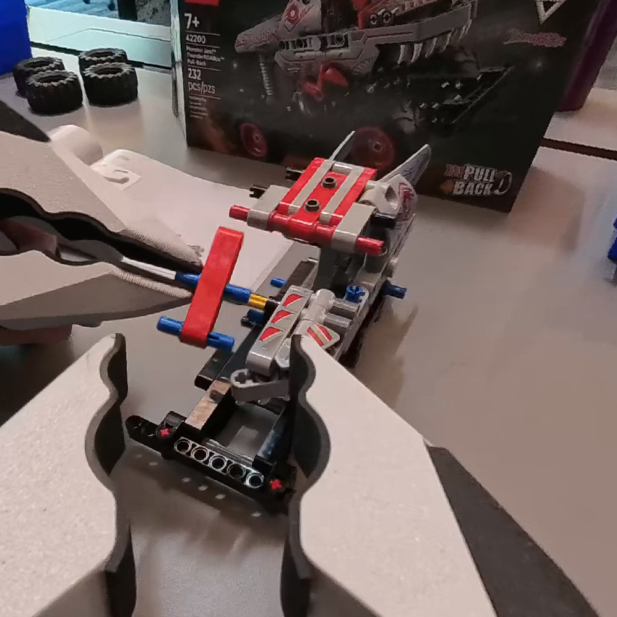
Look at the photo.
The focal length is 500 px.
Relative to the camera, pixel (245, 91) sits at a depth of 16.1 inches.
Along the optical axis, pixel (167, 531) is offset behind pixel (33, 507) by 4.1 inches.
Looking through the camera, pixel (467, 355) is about 10.6 inches away.
